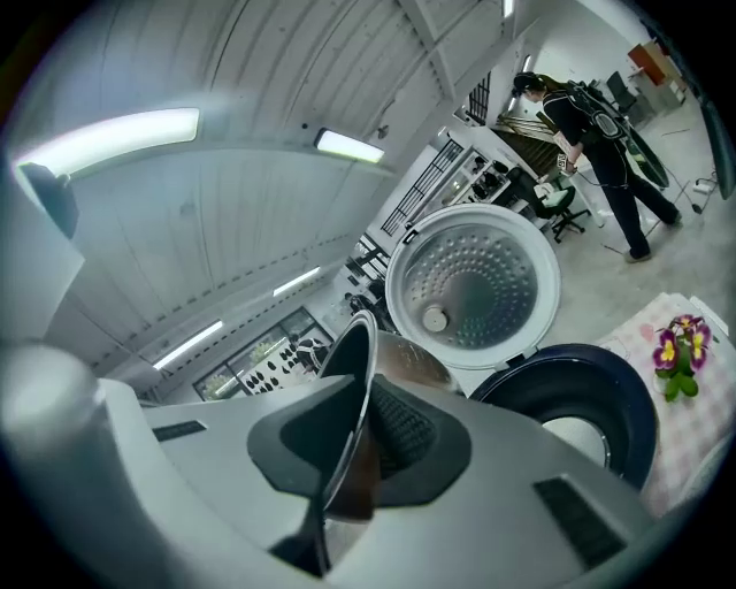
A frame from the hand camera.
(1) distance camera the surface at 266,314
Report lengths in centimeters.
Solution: 420
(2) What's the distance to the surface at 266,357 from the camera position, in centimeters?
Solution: 379
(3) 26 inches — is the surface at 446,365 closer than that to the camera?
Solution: yes
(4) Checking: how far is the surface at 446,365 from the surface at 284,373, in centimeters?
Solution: 451
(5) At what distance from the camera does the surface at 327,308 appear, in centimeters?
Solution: 523
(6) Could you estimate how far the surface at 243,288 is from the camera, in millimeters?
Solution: 2637
